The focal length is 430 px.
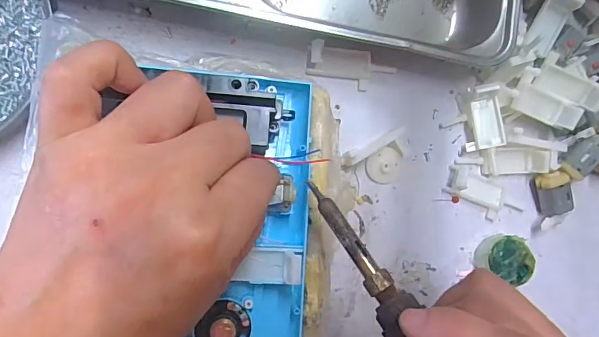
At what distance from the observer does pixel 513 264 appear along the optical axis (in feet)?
0.890

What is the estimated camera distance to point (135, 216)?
13.3 centimetres

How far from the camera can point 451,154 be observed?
11.37 inches

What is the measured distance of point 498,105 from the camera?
0.916 feet

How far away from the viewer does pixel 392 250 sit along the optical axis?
27.9cm

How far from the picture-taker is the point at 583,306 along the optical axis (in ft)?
0.969

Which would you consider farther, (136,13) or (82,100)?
(136,13)

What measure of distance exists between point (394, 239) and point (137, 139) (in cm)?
18.6

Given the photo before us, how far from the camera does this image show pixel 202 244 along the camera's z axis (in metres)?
0.136

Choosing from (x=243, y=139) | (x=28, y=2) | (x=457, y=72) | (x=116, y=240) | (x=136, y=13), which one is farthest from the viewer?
(x=457, y=72)

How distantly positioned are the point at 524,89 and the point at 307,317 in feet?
0.647

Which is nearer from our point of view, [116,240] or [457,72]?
[116,240]

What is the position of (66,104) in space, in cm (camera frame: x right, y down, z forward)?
(-7.8, -2.1, 14.4)

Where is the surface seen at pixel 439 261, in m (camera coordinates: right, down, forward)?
(0.093, 0.062, 0.283)

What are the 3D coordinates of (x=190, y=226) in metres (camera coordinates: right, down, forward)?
(-0.034, 0.018, 0.136)

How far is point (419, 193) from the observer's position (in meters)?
0.283

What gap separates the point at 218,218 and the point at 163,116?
43 millimetres

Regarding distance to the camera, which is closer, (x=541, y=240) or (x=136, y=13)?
(x=136, y=13)

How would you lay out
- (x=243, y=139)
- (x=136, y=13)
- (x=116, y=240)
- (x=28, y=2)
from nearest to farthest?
(x=116, y=240)
(x=243, y=139)
(x=28, y=2)
(x=136, y=13)

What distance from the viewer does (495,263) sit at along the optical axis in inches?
10.67

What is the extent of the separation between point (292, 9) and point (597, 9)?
0.687 ft

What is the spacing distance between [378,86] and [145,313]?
7.99 inches

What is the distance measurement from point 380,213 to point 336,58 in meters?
0.105
